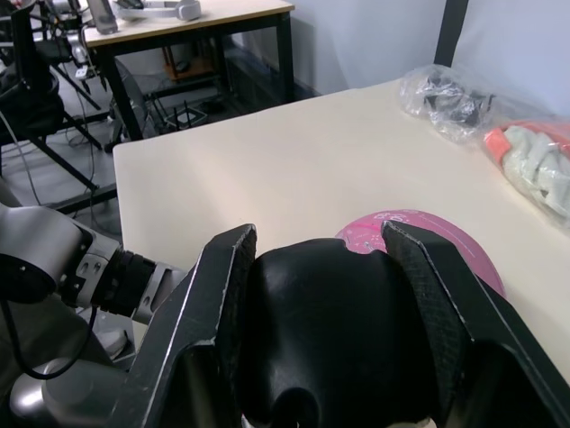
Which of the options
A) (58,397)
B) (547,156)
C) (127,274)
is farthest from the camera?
(547,156)

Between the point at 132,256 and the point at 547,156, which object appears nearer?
the point at 132,256

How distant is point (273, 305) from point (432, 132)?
0.754 metres

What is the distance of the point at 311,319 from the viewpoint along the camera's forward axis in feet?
0.236

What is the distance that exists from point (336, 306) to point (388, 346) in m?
0.013

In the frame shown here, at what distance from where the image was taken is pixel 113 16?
1339mm

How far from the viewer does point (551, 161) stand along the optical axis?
54.3 cm

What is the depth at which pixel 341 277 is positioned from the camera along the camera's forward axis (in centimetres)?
7.9

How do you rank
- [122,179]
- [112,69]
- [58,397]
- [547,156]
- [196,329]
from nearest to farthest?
[196,329], [58,397], [547,156], [122,179], [112,69]

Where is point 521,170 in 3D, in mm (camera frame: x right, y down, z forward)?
(382, -70, 559)

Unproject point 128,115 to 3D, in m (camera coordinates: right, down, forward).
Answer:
(-0.664, -0.417, 1.480)

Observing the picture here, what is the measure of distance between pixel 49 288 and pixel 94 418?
0.763 feet

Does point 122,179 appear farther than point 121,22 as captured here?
No

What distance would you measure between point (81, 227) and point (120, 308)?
0.280ft

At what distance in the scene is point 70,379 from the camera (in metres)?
0.435

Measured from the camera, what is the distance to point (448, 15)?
3.205 ft

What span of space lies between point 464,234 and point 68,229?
0.355m

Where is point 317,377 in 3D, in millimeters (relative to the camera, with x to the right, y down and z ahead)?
(6, 30, 64)

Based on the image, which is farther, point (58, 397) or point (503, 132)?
point (503, 132)

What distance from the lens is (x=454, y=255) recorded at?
0.073 m

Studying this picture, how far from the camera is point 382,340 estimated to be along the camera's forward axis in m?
0.069

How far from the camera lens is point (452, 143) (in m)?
0.697
